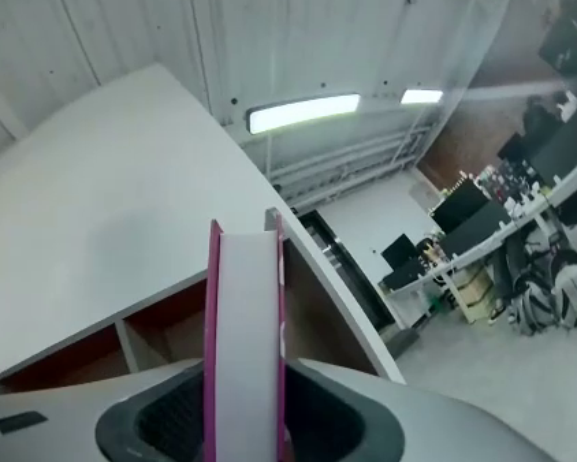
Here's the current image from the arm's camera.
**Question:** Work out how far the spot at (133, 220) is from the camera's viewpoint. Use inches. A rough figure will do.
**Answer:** Around 16 inches.

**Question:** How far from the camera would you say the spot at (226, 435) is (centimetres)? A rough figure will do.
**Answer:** Around 6 centimetres.

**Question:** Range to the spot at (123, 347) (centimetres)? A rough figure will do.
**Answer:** Around 17 centimetres.

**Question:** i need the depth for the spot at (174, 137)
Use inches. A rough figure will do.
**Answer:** Around 22 inches.

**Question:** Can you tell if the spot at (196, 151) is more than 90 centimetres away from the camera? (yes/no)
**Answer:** No.

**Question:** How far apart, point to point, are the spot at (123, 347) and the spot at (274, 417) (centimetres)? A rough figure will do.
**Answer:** Around 21 centimetres.

